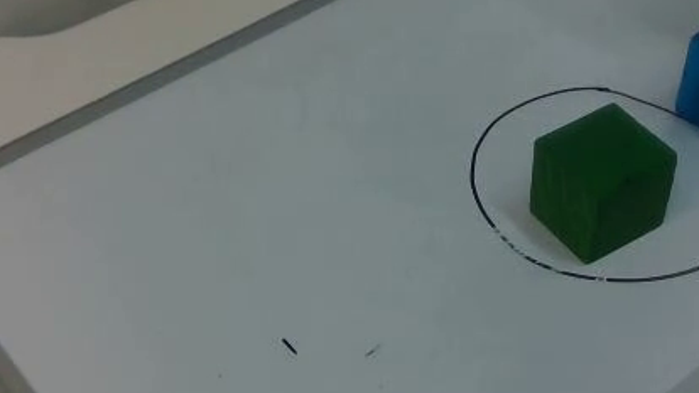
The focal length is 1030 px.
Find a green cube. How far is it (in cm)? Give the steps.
Location: (603, 171)
Edge pixels: (536, 216), (667, 146)
Span in the image = sqrt((667 - 536)^2 + (216 - 146)^2) = 149 px
Actual span ≈ 7.3 cm
Depth = focal length * actual span / span in the image = 1030 * 7.3 / 149 = 50.5 cm
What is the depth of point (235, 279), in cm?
53.5
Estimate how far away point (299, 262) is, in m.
0.539
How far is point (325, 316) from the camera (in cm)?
51.4
